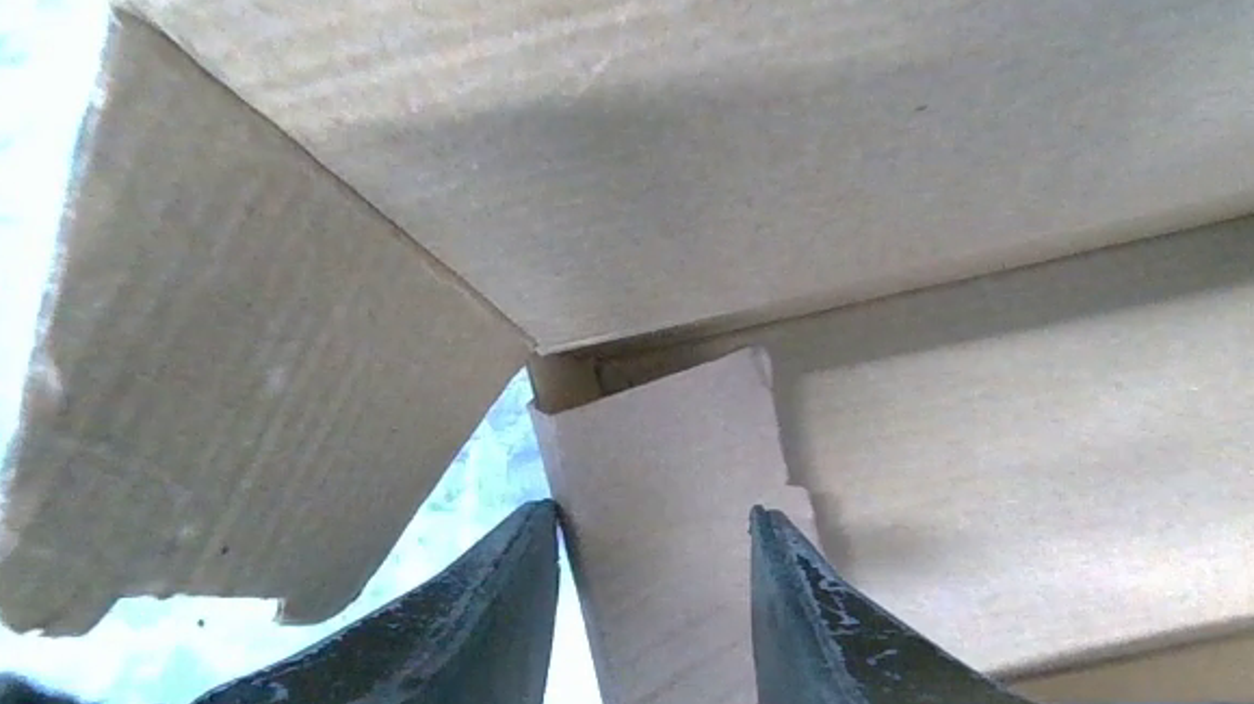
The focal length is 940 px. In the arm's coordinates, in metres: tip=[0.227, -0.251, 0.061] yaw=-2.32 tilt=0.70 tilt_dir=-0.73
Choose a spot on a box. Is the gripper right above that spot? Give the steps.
Box: pixel (761, 152)
Where the gripper would land: (654, 521)
Error right in the image ≈ 0.013 m
Error up in the image ≈ 0.054 m
Image right, in the arm's axes = (cos(yaw), sin(yaw)) = (cos(-2.32), sin(-2.32)) = (-0.681, -0.732)
Image up, in the arm's axes = (-sin(yaw), cos(yaw)) = (0.732, -0.681)
Move = error right * image right + error up * image up = 0.013 * (-0.681, -0.732) + 0.054 * (0.732, -0.681) = (0.031, -0.046) m
Goal = tip + move = (0.227, -0.251) + (0.031, -0.046) = (0.258, -0.297) m
Length of the move = sqrt(0.031^2 + (-0.046)^2) = 0.055 m
Lined up (within 0.02 m)? 0.055 >= 0.02, so no
